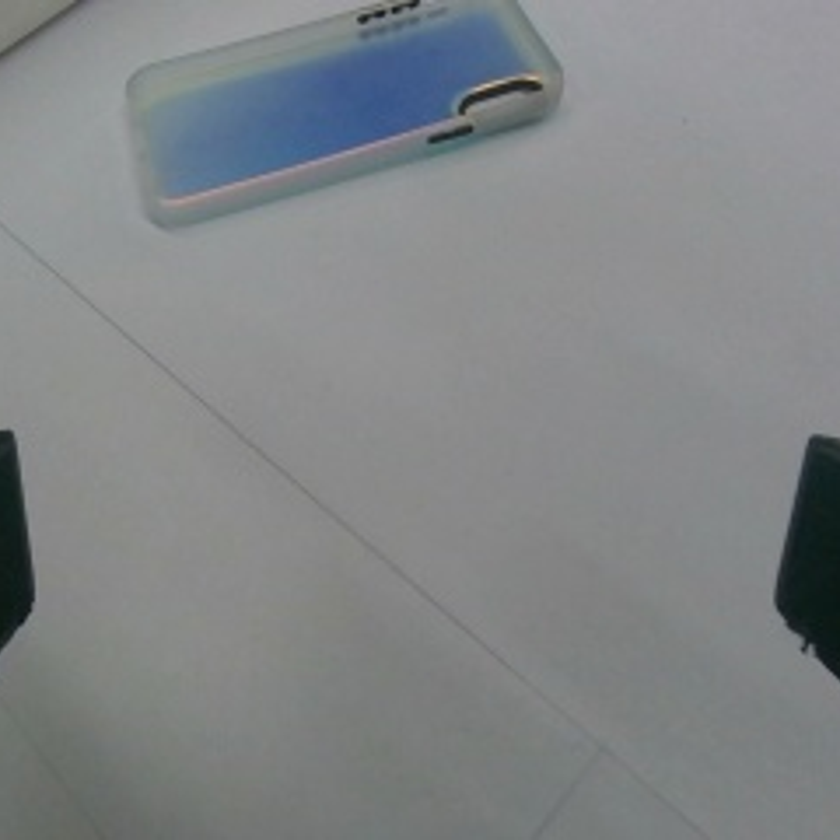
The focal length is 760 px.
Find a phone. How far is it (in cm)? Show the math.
Pixel: (341, 106)
Endpoints: (135, 154), (539, 39)
Span in pixels = sqrt((539 - 135)^2 + (154 - 39)^2) = 420 px
Actual span: about 15.3 cm
Depth = focal length * actual span / span in pixels = 760 * 15.3 / 420 = 27.7 cm
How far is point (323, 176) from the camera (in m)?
0.256
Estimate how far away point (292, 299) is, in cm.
23.7
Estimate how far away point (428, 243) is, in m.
0.240
